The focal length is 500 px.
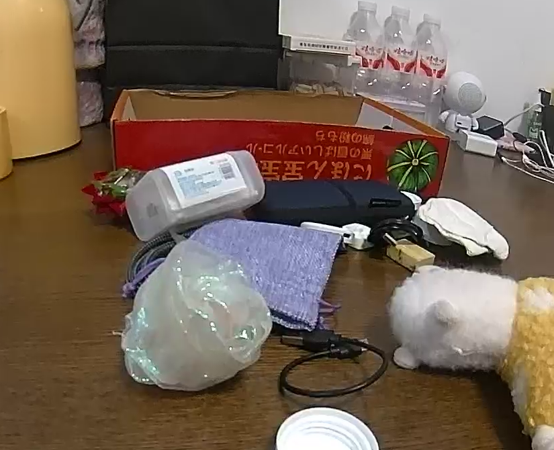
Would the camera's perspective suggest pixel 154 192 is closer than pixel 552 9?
Yes

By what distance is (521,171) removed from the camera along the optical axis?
2.440ft

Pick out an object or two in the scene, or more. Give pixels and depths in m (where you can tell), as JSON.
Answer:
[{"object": "crumpled clear plastic bag", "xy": [196, 319]}, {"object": "yellow jug", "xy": [21, 37], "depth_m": 0.514}, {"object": "white cloth", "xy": [461, 235], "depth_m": 0.372}, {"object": "black paper bag", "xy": [193, 8], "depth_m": 0.694}, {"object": "red cardboard box", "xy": [280, 158], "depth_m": 0.462}, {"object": "dark pouch", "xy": [330, 202], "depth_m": 0.397}]

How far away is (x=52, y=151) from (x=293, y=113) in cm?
32.1

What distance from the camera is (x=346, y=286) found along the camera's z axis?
33.1 centimetres

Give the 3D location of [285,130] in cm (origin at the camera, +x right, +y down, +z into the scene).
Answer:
(0.9, -8.7, 45.1)

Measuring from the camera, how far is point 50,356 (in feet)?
0.774

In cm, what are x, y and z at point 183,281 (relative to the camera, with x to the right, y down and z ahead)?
(-3.8, 2.3, 20.2)

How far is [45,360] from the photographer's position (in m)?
0.233

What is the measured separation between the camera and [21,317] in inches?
10.44

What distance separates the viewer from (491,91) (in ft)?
3.031

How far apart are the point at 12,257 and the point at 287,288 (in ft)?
0.682

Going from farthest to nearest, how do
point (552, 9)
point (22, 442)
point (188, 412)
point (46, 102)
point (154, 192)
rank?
point (552, 9) > point (46, 102) > point (154, 192) > point (188, 412) > point (22, 442)

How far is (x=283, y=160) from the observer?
46.4cm

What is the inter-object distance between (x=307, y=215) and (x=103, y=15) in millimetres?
513

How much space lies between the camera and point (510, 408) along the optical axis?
0.233 m

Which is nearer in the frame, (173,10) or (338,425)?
(338,425)

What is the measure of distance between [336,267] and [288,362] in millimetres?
117
